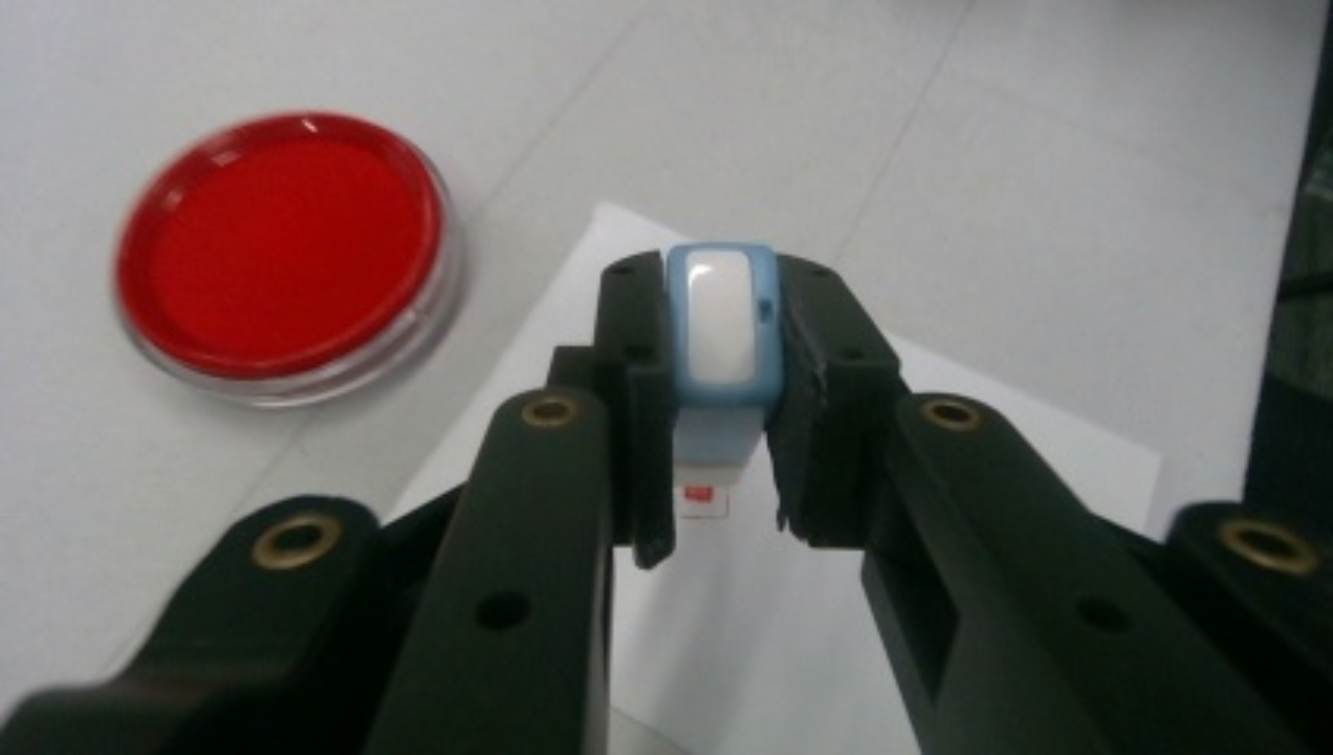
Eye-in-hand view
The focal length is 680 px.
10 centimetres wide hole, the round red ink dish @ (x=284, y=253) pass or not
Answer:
Yes
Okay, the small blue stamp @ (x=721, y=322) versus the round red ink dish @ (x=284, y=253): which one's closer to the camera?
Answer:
The small blue stamp
